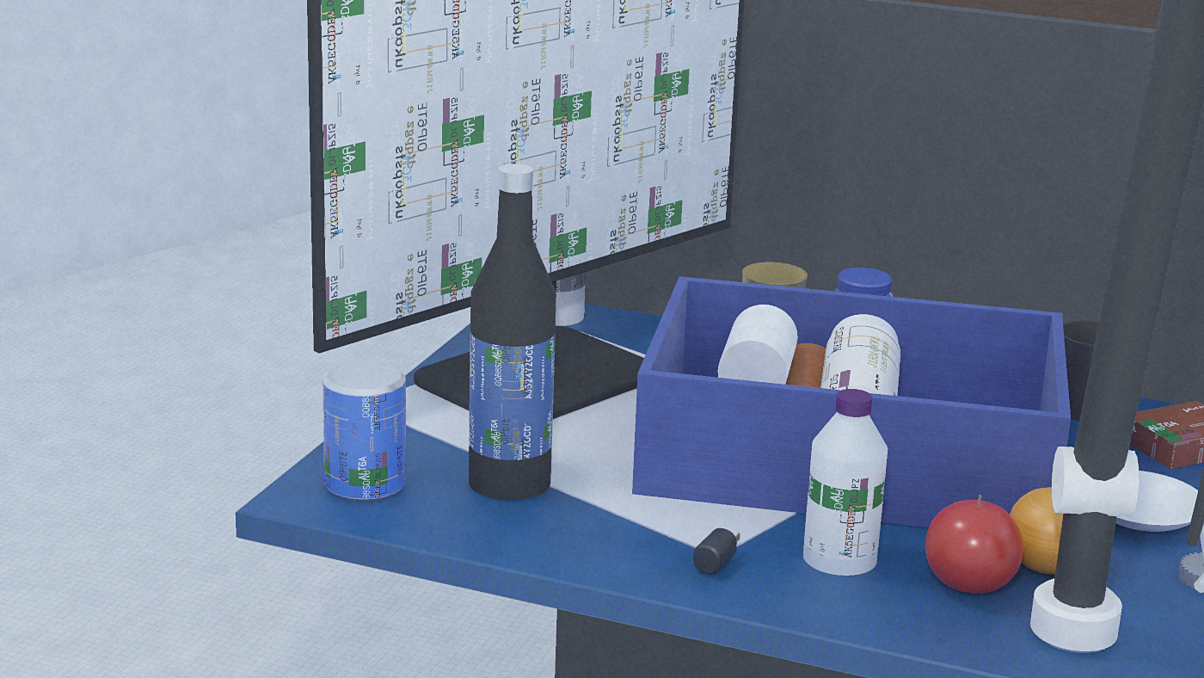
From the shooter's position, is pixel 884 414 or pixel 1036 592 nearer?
pixel 1036 592

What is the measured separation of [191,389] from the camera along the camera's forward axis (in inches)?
154.82

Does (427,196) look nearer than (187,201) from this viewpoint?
Yes

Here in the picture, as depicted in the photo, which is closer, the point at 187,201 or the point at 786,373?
the point at 786,373

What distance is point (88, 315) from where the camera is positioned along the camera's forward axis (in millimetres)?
4272

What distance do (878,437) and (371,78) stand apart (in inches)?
21.72

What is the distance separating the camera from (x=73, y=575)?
3234 mm

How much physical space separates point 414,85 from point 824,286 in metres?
0.742

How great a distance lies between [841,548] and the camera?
5.629 ft

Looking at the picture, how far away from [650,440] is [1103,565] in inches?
16.84

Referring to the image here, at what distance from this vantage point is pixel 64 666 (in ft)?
9.776

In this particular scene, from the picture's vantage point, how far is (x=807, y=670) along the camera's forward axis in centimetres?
261.4

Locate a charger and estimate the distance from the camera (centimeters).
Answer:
[715,551], 170.3 centimeters

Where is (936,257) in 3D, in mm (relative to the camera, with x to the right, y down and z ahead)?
(390, -95, 2361)

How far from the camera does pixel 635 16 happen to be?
6.663 feet

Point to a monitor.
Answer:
[486,103]

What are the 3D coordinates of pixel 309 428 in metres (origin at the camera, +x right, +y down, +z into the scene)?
(-0.548, 0.167, 3.786)

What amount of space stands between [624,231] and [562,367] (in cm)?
15.7

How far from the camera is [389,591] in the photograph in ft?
10.570
